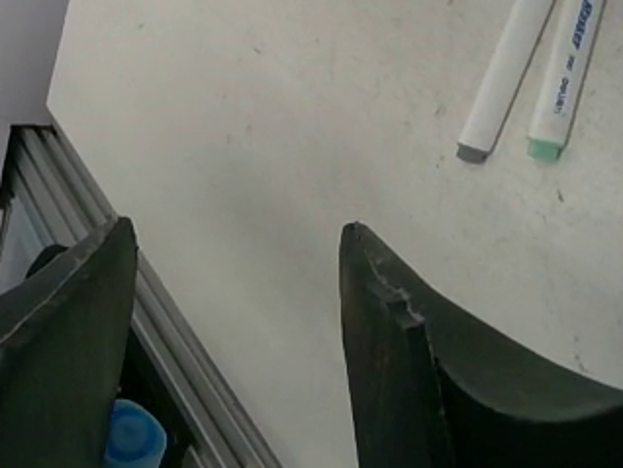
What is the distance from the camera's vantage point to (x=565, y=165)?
271mm

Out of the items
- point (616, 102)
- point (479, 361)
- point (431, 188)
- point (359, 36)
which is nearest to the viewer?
point (479, 361)

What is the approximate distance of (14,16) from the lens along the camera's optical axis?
69.0 centimetres

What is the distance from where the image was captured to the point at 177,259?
1.633 ft

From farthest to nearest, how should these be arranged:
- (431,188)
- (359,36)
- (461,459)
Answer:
1. (359,36)
2. (431,188)
3. (461,459)

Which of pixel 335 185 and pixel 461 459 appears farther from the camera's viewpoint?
pixel 335 185

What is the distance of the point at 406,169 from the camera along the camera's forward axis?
333 mm

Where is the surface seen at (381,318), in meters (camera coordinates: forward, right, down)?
(0.103, 0.009, 0.011)

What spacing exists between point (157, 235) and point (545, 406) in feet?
1.54

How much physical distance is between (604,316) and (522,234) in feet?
0.14

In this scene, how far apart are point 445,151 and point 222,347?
0.657 ft

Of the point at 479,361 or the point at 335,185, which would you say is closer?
the point at 479,361

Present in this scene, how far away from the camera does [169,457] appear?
49.4 cm

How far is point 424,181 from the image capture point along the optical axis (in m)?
0.33

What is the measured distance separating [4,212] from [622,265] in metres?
0.69

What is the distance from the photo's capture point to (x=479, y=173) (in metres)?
0.30

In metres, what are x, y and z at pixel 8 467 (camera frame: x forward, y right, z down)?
(0.081, -0.032, 0.024)

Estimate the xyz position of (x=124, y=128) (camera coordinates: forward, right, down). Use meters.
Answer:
(0.564, -0.140, -0.079)

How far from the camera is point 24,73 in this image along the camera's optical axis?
724 millimetres

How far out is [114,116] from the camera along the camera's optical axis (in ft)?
1.91

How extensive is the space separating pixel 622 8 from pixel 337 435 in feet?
0.74

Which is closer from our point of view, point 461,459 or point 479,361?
point 461,459

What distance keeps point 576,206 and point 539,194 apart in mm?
16
